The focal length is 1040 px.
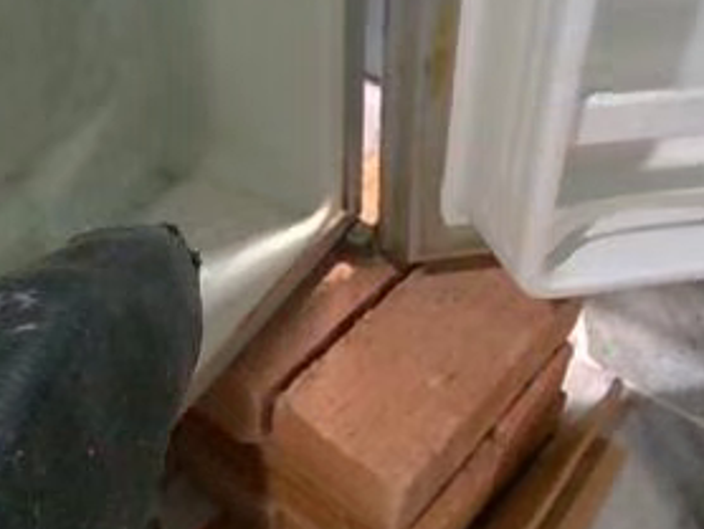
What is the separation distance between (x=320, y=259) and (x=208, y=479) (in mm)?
193

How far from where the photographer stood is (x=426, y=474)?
0.587 metres

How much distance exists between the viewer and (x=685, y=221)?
0.532 m

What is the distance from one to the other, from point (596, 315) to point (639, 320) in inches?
1.54

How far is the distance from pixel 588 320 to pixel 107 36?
0.527 m

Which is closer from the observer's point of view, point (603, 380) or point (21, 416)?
point (21, 416)

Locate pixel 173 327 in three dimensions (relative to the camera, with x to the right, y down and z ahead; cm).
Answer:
(-1.6, 0.6, 9.6)

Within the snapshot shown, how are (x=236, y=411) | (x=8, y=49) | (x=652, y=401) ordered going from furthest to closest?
(x=652, y=401) → (x=236, y=411) → (x=8, y=49)

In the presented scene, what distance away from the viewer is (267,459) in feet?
2.148

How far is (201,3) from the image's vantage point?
0.554 metres

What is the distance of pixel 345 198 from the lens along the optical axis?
622 mm

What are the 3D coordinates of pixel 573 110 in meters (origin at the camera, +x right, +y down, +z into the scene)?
(0.097, -0.068, 0.440)

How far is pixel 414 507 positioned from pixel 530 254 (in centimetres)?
18.0

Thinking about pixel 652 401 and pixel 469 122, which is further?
pixel 652 401

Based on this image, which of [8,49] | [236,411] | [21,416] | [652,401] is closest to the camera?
[21,416]

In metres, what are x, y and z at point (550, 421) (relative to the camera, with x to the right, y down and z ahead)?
(0.150, 0.118, 0.763)

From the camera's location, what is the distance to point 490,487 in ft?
2.255

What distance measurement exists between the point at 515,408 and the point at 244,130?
10.09 inches

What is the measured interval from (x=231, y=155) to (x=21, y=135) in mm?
152

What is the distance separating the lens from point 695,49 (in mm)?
537

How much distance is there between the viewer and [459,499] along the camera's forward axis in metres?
0.649

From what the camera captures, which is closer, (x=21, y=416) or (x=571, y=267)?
(x=21, y=416)

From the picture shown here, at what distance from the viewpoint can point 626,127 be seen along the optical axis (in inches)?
18.14
